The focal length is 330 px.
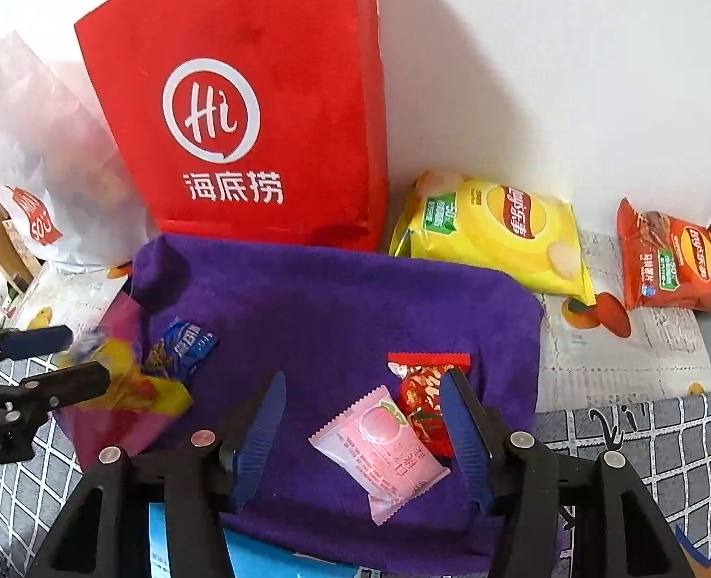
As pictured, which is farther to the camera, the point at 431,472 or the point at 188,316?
the point at 188,316

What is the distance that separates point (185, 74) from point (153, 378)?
20.3 centimetres

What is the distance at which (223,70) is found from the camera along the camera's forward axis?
162 mm

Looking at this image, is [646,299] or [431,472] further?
[646,299]

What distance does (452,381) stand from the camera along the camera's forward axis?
0.098 metres

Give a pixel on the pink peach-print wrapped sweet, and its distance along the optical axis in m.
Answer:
(380,448), 0.167 m

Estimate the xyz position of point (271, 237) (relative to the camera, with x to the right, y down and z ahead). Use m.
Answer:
(-0.070, -0.043, 0.270)

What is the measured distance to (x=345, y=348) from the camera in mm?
238

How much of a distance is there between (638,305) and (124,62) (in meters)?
0.494

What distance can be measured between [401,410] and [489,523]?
3.44 inches

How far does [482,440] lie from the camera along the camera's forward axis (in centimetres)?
7.1

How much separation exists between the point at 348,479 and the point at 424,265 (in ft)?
0.526

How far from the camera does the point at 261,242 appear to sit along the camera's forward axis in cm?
27.2

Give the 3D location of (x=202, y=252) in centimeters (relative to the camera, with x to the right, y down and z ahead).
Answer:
(-14.3, -3.4, 28.5)

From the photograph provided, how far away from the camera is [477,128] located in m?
0.269

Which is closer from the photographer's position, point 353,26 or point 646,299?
point 353,26

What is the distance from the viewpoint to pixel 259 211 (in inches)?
9.92

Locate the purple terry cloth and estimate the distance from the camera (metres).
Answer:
[334,311], 0.258 metres

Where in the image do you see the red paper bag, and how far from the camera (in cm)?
(248, 112), 18.5 cm

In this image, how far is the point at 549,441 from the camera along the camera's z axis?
0.178 meters
